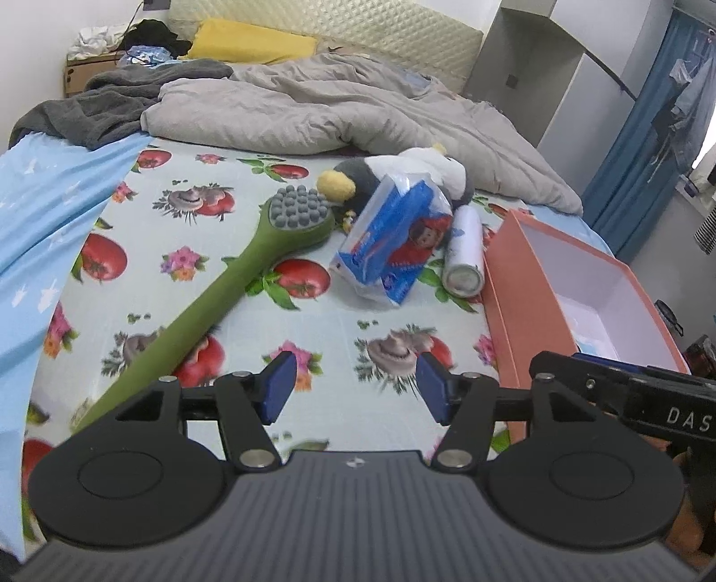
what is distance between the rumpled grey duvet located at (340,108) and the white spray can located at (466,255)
41.5cm
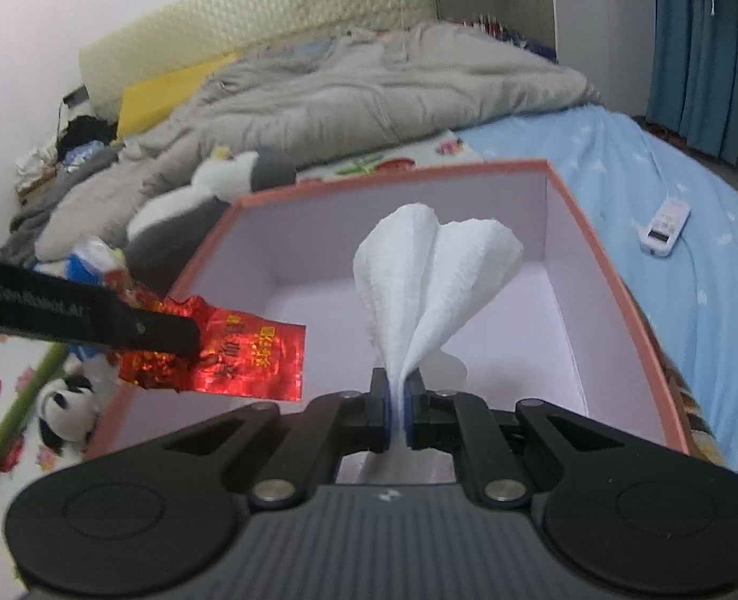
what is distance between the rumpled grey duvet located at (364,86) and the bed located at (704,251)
62.5cm
